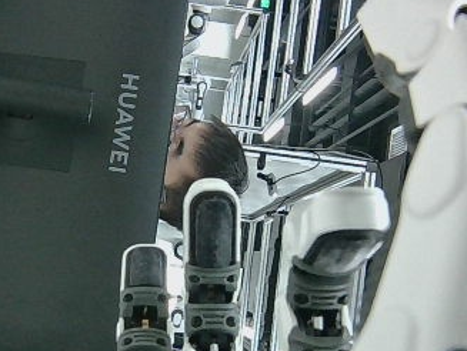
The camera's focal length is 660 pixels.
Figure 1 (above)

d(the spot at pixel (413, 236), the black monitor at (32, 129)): 64 centimetres.
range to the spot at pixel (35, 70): 70 centimetres.
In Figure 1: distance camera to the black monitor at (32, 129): 69 centimetres.
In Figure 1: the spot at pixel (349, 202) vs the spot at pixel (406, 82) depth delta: 6 centimetres.
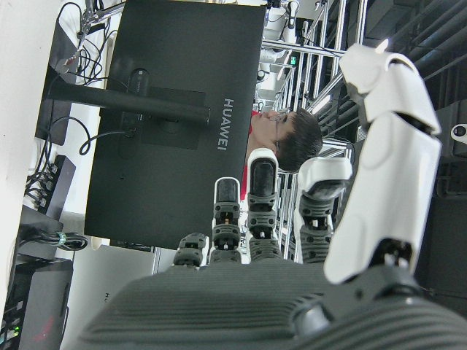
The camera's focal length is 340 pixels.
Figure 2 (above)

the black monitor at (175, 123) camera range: 70 centimetres.
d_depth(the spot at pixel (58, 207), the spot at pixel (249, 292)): 65 centimetres.
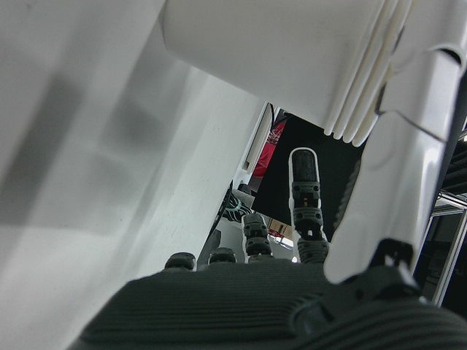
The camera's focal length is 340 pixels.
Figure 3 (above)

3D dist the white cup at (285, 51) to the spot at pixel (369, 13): 4 centimetres.
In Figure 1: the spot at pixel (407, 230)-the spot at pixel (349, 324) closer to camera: The spot at pixel (407, 230).
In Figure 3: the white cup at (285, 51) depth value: 16 centimetres.
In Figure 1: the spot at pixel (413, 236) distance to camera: 10 centimetres.
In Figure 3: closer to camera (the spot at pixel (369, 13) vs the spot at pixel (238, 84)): The spot at pixel (369, 13).
